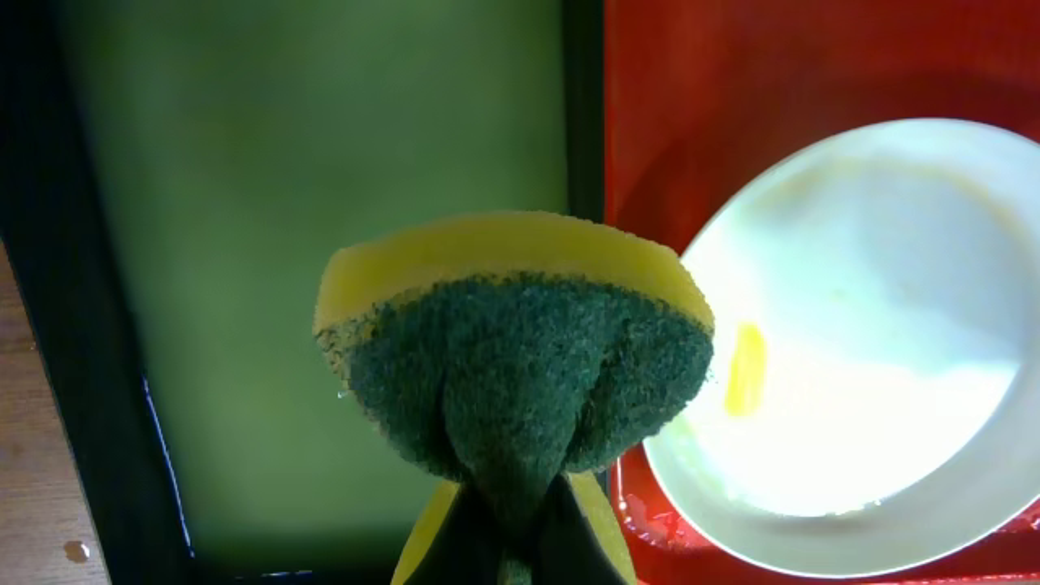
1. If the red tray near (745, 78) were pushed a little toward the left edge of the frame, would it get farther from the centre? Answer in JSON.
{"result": "no"}
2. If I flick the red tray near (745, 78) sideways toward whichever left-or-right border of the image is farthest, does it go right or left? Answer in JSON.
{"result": "left"}
